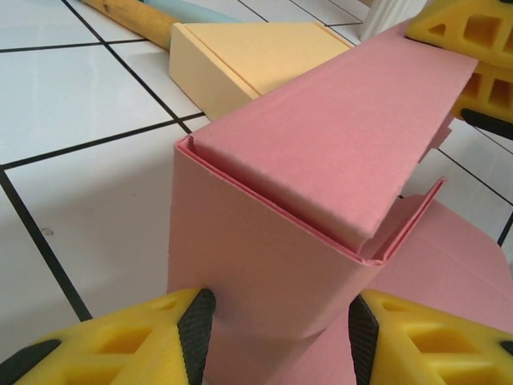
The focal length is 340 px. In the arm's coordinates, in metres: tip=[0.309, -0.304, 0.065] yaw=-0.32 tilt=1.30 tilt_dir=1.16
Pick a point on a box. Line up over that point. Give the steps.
Box: pixel (225, 64)
Going straight down, the gripper lands at: (278, 304)
Error right in the image: about -0.031 m
Error up in the image: about 0.158 m
Image right, in the arm's axes = (cos(yaw), sin(yaw)) = (cos(-0.32), sin(-0.32)) = (0.949, -0.315)
Image up, in the arm's axes = (-sin(yaw), cos(yaw)) = (0.315, 0.949)
Move = error right * image right + error up * image up = -0.031 * (0.949, -0.315) + 0.158 * (0.315, 0.949) = (0.020, 0.160) m
New position = tip + move = (0.309, -0.304) + (0.020, 0.160) = (0.329, -0.144) m
Distance to move = sqrt(0.020^2 + 0.160^2) = 0.161 m
Lined up before the move (within 0.02 m)? 0.161 >= 0.02, so no
